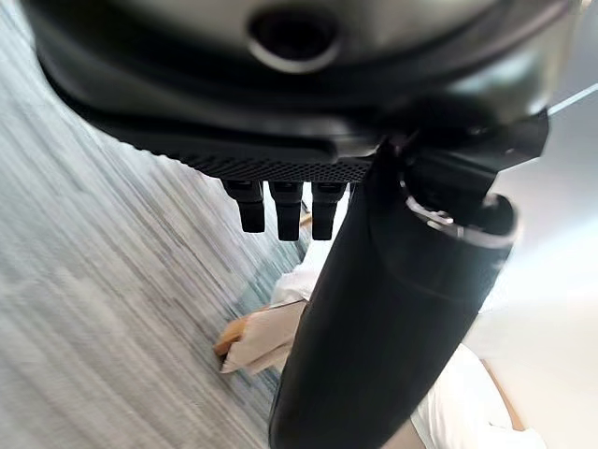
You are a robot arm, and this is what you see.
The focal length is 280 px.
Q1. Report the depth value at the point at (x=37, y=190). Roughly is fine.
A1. About 67 centimeters

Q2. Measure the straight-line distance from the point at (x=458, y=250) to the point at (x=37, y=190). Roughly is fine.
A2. About 93 centimeters

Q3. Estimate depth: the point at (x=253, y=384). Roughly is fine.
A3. About 97 centimeters

